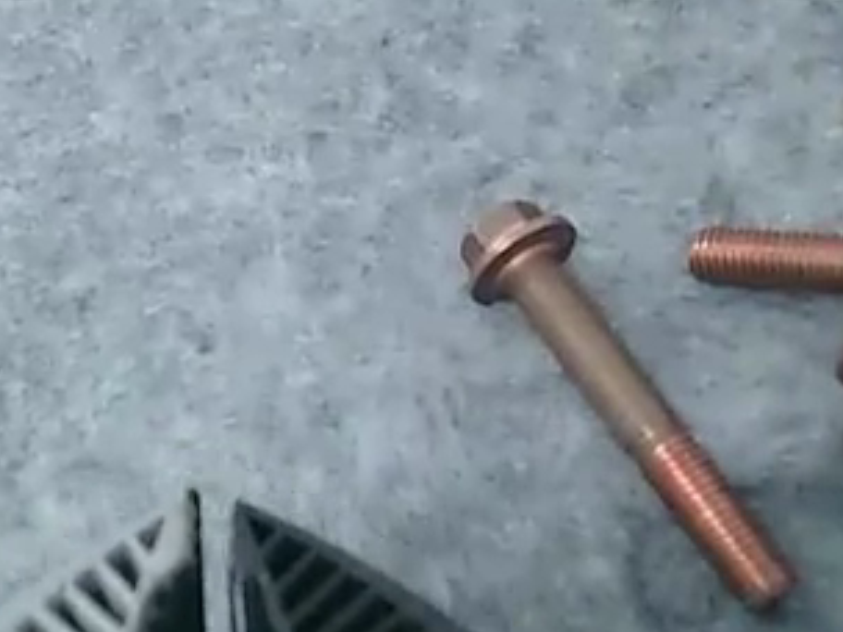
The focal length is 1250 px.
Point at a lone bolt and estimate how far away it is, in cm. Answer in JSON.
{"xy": [628, 397], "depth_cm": 18.0}
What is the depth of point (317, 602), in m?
0.11
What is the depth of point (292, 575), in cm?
11.7
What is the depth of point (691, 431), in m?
0.19
